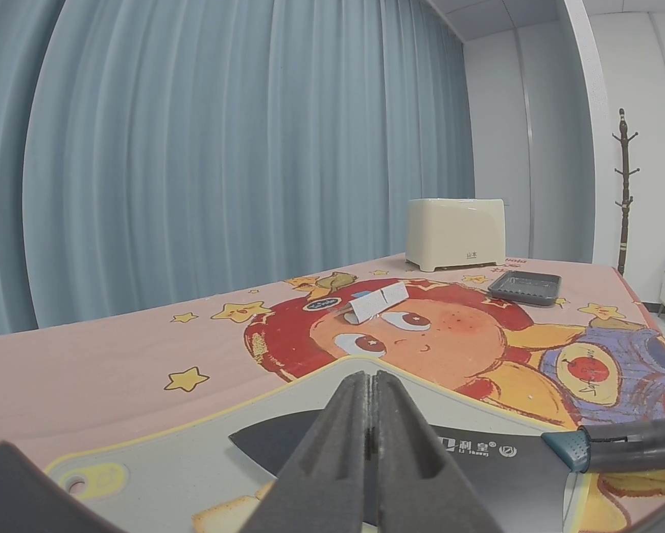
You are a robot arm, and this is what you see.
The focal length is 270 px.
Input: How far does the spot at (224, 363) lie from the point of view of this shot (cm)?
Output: 23.7 cm
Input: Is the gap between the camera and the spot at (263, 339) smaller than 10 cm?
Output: No
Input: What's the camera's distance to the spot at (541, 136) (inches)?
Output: 72.5 in
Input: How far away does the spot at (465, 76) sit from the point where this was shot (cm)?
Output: 217.9 cm
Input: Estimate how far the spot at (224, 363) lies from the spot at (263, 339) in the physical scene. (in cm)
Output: 5.6 cm
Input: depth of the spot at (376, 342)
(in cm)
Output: 26.7 cm
